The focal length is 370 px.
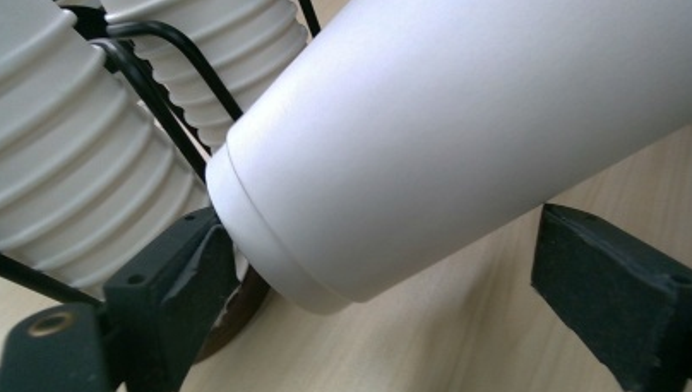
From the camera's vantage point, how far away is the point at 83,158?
0.130 m

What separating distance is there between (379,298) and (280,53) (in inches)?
5.22

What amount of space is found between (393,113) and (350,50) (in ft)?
0.051

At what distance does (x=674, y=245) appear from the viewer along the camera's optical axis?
0.152 meters

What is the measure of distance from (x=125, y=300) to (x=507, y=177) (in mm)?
71

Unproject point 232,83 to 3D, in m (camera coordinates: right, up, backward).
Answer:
(-0.056, 0.056, -0.183)

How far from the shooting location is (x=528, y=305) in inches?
6.03

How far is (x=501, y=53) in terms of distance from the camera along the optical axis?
0.208ft

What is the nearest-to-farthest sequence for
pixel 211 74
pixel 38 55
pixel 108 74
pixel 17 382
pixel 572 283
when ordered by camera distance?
pixel 17 382
pixel 572 283
pixel 38 55
pixel 108 74
pixel 211 74

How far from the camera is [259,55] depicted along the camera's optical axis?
7.23 inches

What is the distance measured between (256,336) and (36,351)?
0.472 ft

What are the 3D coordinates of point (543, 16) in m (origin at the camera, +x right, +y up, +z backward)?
(0.033, 0.030, -0.061)

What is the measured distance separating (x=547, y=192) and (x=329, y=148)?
46 millimetres

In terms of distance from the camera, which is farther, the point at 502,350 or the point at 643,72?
the point at 502,350

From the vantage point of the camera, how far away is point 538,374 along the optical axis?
136 mm

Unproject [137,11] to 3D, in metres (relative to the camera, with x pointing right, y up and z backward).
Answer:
(-0.089, 0.079, -0.159)

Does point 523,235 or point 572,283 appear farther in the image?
point 523,235

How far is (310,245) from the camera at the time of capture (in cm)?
7.8

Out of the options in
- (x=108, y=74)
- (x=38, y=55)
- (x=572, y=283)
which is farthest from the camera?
(x=108, y=74)

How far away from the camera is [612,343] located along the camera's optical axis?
0.070 m

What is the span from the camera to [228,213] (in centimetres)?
8.2

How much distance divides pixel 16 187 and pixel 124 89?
5.3 cm

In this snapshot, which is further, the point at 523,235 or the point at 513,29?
the point at 523,235
